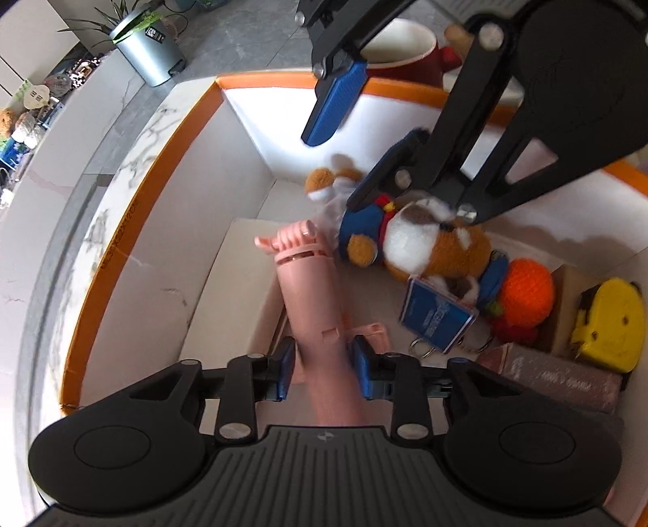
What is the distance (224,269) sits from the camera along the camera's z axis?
0.711 ft

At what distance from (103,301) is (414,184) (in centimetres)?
16.3

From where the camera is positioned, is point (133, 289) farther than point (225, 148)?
No

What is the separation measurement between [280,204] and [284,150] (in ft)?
0.141

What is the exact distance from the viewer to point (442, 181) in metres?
0.097

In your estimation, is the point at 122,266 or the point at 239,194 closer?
the point at 122,266

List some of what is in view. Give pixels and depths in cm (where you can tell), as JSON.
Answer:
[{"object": "yellow tape measure", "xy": [608, 324]}, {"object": "long pink tube-shaped gadget", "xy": [314, 292], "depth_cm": 14.0}, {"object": "red mug", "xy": [400, 53]}, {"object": "orange-rimmed white box", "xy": [121, 226]}, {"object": "keyring", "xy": [435, 320]}, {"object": "plush dog", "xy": [438, 247]}]

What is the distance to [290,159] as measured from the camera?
0.224 m

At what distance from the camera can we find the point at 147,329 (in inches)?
6.66

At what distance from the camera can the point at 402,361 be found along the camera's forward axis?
9.6cm

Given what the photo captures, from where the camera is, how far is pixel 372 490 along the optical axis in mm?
44

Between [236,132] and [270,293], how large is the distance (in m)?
0.117

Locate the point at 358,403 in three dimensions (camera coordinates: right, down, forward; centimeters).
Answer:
(1.6, 6.2, 13.3)

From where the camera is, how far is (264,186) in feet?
0.798

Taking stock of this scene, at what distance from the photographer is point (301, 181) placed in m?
0.236

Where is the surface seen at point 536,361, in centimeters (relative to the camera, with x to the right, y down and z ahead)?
(11.2, 4.8, 12.7)

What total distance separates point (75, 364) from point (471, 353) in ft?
0.772

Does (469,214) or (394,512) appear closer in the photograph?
(394,512)
